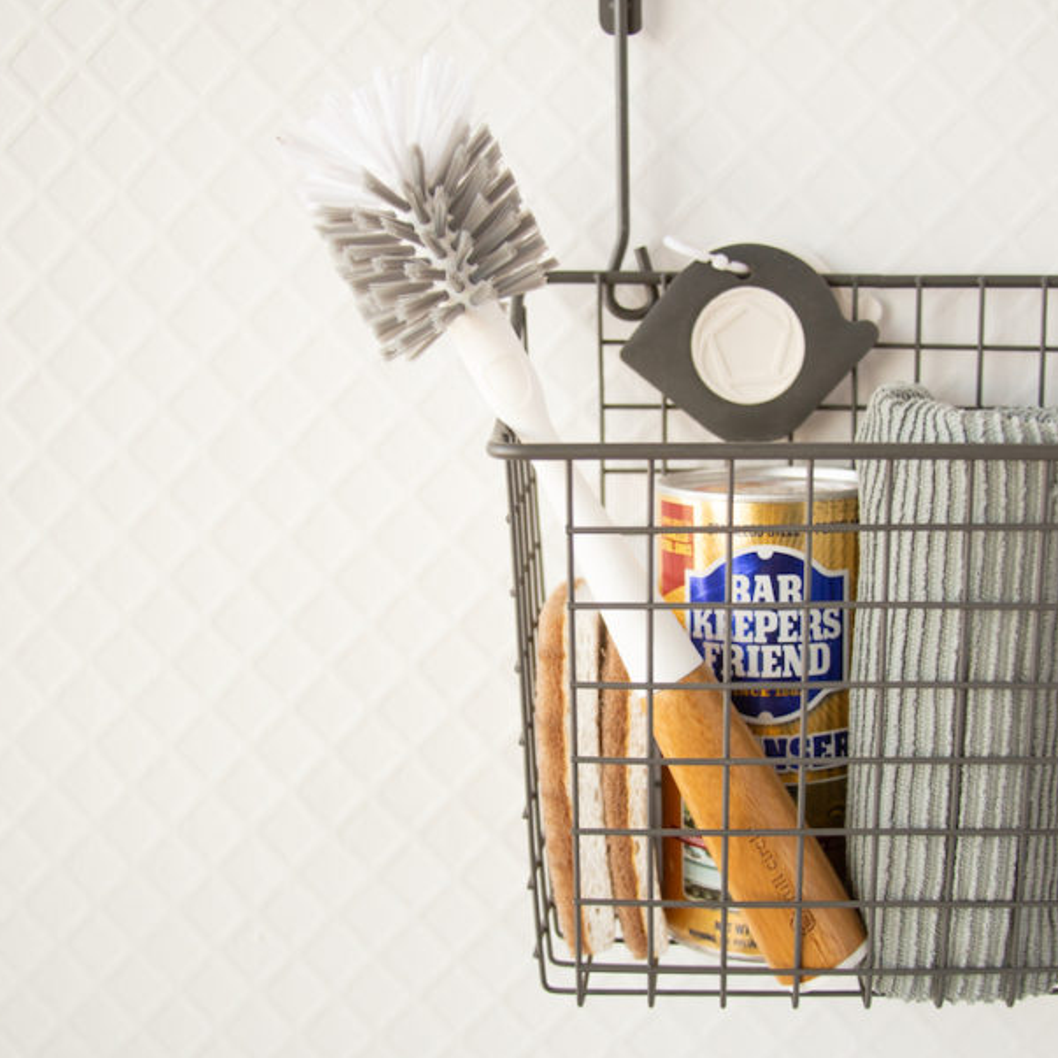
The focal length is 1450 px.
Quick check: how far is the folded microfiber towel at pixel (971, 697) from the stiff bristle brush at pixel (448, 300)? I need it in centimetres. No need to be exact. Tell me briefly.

Around 22 centimetres.

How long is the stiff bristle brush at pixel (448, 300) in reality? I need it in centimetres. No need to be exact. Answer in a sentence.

I'd guess 32 centimetres.

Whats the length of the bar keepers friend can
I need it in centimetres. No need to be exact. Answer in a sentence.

I'd put the bar keepers friend can at 17 centimetres.

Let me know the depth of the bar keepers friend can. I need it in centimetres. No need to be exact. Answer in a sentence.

The bar keepers friend can sits about 49 centimetres away.

